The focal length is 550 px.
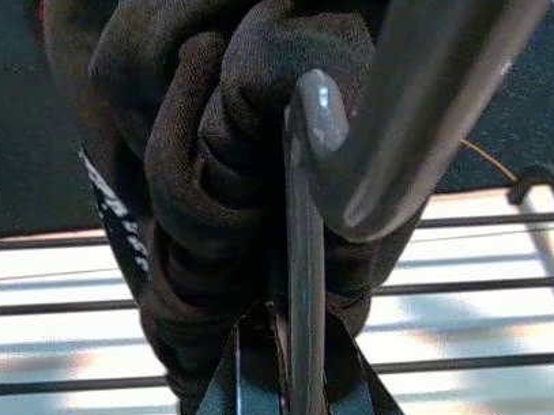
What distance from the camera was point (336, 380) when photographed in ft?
0.251

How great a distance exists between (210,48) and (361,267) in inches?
2.02

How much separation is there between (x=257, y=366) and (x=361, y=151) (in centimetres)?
3.4

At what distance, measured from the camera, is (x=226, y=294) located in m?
0.112

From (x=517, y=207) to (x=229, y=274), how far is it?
0.925m

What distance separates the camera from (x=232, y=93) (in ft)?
0.280

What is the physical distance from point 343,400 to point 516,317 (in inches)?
32.87

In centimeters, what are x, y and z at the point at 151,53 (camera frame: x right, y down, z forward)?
(-2.2, -2.7, 9.9)

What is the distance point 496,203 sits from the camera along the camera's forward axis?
0.944 metres

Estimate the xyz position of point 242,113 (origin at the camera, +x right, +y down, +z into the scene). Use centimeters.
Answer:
(-0.5, -1.4, 8.5)

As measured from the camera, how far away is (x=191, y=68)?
93 millimetres

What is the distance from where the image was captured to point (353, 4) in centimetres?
9.8

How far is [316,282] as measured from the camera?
7.2 cm

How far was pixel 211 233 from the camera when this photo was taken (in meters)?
0.094

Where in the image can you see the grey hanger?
(305, 317)

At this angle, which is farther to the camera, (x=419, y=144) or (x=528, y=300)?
(x=528, y=300)

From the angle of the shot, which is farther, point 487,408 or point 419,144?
point 487,408
